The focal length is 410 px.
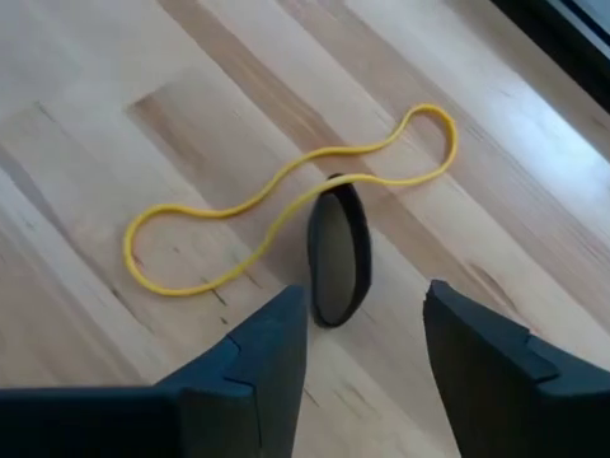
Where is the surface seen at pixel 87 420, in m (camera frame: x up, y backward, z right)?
(-0.016, -0.035, -0.018)

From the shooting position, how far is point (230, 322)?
0.15 m

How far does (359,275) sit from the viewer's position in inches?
5.68

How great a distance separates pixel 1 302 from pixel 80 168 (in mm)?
53

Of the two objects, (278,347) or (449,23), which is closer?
(278,347)

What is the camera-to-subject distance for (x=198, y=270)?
0.508 feet

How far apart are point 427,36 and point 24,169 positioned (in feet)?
0.61

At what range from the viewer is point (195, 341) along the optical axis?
14.8 centimetres

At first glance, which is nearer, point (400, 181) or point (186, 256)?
point (186, 256)

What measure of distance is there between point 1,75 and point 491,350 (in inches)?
7.66

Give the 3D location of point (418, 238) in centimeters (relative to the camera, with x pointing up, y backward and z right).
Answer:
(-0.4, -17.0, 4.8)

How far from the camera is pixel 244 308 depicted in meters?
0.15

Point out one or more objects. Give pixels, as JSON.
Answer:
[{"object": "yellow band", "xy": [262, 210]}, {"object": "black rubber band", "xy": [339, 256]}]

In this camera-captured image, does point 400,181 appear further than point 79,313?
Yes

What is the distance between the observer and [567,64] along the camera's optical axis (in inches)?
8.10

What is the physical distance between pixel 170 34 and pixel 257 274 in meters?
0.11

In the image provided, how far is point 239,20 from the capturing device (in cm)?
18.8

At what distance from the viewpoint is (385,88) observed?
0.620 ft
